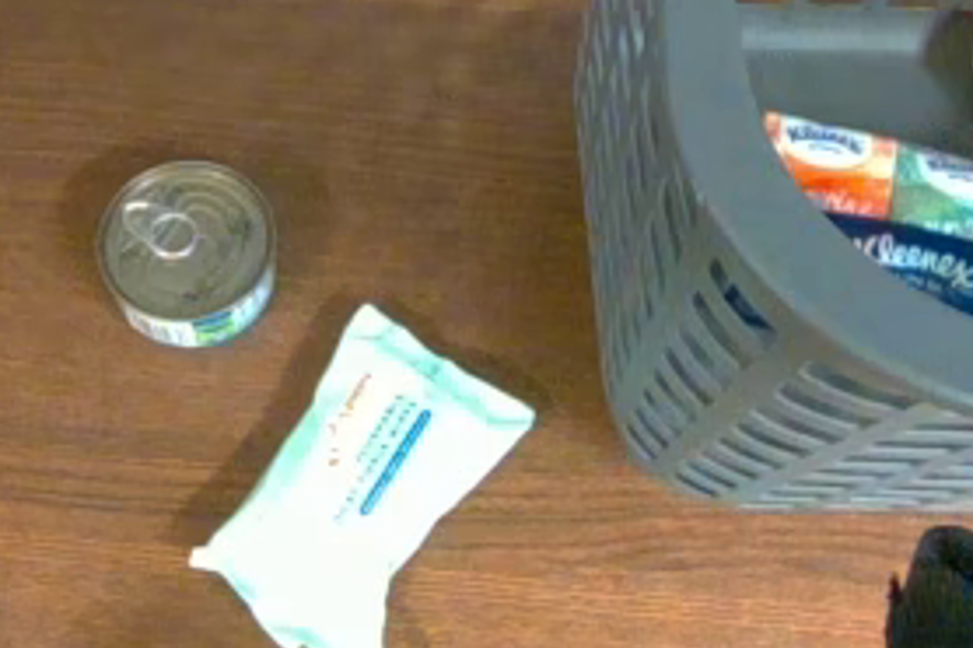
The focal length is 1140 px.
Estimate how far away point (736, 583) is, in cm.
45.2
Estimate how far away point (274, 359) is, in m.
0.493
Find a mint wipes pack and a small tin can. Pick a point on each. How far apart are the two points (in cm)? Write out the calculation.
Mint wipes pack: pixel (404, 436), depth ≈ 44.9 cm
Small tin can: pixel (187, 232), depth ≈ 48.5 cm
Difference across the image ≈ 12.0 cm
Depth difference = 48.5 − 44.9 = 3.6 cm
Total distance = √(difference across the image² + depth difference²) = √(12.0² + 3.6²) = 12.5 cm
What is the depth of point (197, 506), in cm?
46.3
